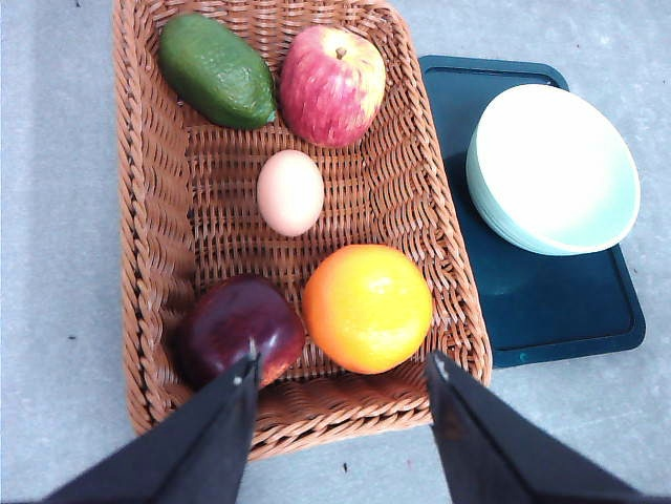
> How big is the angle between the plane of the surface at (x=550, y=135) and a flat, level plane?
62 deg
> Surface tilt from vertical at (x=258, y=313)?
82 deg
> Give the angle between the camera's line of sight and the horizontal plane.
66 deg
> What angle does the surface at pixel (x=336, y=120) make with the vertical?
17 deg
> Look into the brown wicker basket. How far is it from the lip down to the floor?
57 mm
